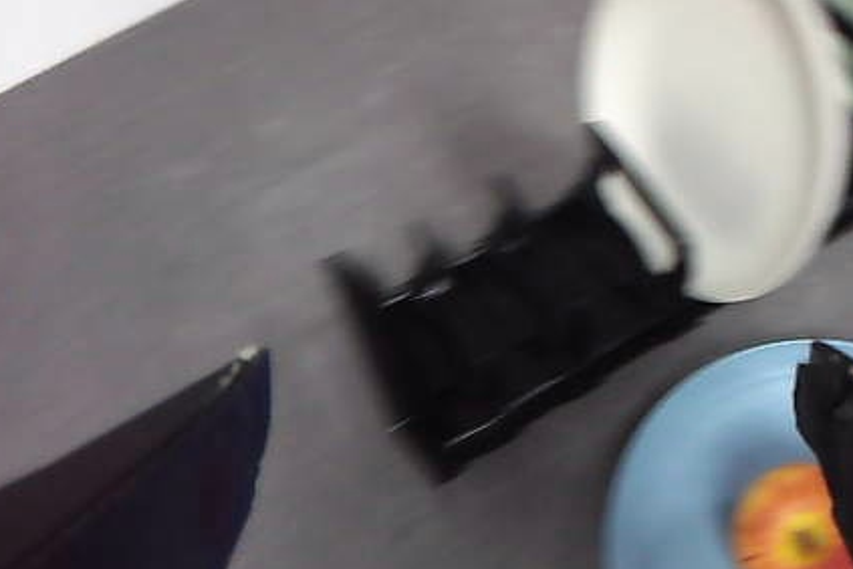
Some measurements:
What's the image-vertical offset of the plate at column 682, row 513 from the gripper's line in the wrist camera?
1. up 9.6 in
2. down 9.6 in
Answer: 2.
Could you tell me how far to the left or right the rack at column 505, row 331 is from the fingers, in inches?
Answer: left 0.8 in
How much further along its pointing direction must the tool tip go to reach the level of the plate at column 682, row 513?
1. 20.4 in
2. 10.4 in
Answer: 2.
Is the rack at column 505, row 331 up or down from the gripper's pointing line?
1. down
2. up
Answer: 1.
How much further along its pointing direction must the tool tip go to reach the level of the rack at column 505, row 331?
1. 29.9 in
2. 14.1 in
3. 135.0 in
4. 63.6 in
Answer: 2.
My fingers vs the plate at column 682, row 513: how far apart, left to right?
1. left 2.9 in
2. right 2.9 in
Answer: 2.
